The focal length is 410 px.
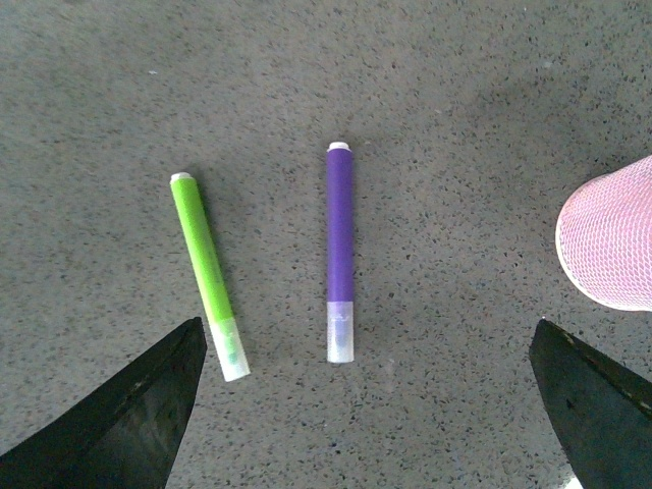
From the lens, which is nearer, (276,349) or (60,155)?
(276,349)

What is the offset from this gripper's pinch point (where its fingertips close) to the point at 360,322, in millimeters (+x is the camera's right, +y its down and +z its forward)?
(12, 22, 143)

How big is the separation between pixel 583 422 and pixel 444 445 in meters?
0.169

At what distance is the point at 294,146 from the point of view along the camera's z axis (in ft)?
0.868

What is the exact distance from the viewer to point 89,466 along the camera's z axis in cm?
5.9

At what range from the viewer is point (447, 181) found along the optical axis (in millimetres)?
252

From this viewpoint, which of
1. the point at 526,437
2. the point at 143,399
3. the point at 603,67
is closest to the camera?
the point at 143,399

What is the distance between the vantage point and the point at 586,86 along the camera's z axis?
9.95 inches

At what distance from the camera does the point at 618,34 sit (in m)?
0.255

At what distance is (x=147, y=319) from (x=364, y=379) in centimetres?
14.1

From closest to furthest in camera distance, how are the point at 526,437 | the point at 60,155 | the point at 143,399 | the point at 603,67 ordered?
the point at 143,399
the point at 526,437
the point at 603,67
the point at 60,155

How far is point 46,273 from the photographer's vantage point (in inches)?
10.59

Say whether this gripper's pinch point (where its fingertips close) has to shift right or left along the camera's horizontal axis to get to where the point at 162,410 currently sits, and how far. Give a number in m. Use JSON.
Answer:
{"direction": "left", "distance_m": 0.041}

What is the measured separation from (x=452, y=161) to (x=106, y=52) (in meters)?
0.254

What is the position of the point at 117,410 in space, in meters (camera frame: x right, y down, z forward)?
(-0.035, 0.027, 0.067)

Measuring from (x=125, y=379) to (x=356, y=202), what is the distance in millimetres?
196

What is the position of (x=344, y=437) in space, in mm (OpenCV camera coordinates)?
(11, 109, 236)

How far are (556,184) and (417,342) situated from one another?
0.129m

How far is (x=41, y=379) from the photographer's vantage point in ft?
0.849

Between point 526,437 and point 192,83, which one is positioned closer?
point 526,437

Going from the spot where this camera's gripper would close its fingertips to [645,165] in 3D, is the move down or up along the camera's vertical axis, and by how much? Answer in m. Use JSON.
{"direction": "up", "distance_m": 0.060}

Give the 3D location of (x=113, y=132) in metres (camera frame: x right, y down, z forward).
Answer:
(-0.146, -0.081, 0.278)

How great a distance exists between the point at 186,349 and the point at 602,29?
31.1cm

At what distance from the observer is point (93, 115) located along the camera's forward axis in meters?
0.282

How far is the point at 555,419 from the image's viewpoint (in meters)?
0.090

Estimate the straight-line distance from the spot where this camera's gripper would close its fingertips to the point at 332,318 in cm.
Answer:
13.8
